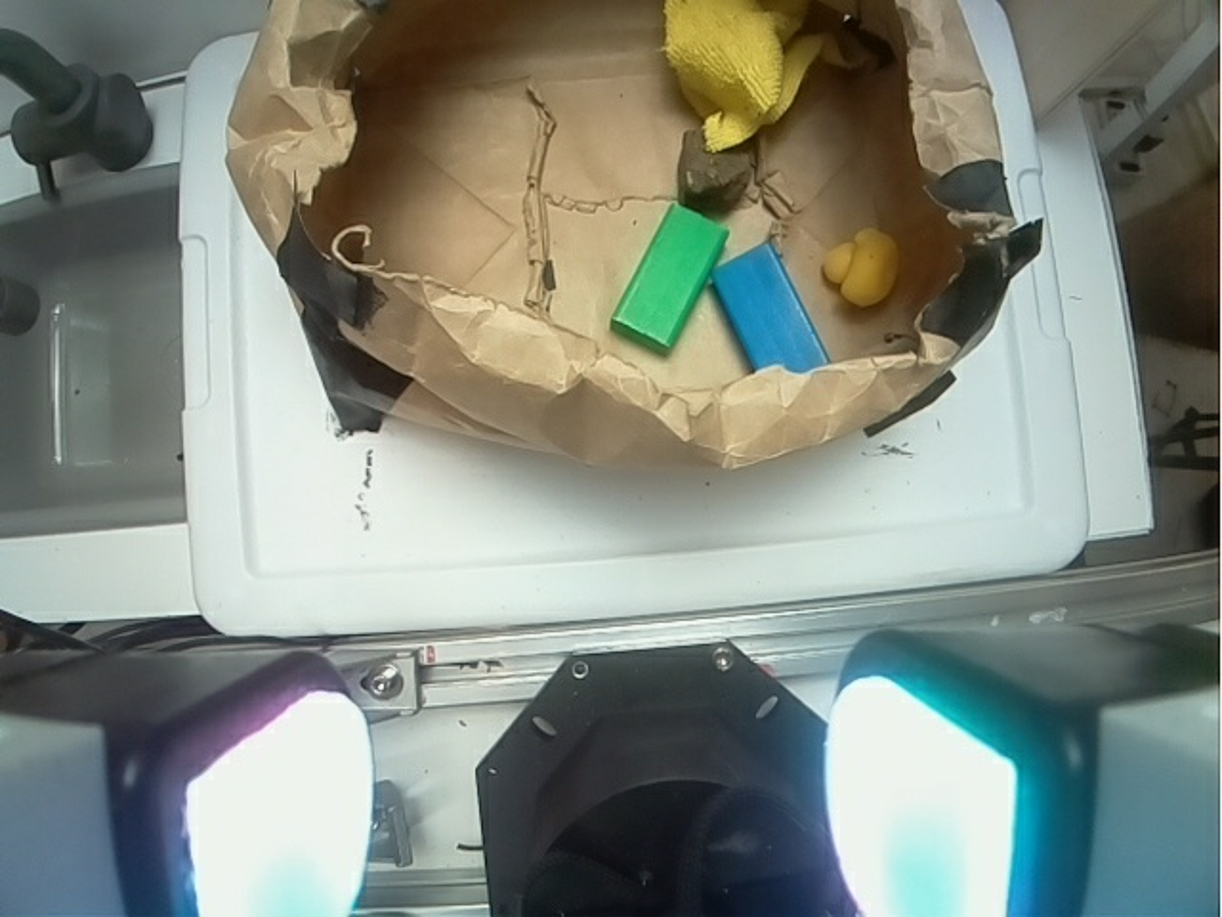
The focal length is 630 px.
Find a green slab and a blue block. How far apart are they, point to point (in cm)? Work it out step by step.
Green slab: pixel (669, 277), depth ≈ 27.9 cm
Blue block: pixel (768, 308), depth ≈ 27.3 cm
Difference in the image plane ≈ 4.5 cm
Depth difference = 27.9 − 27.3 = 0.6 cm
Straight-line distance = √(difference in the image plane² + depth difference²) = √(4.5² + 0.6²) = 4.5 cm
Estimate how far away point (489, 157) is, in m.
0.294
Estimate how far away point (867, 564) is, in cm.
28.0
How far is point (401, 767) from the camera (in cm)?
28.1
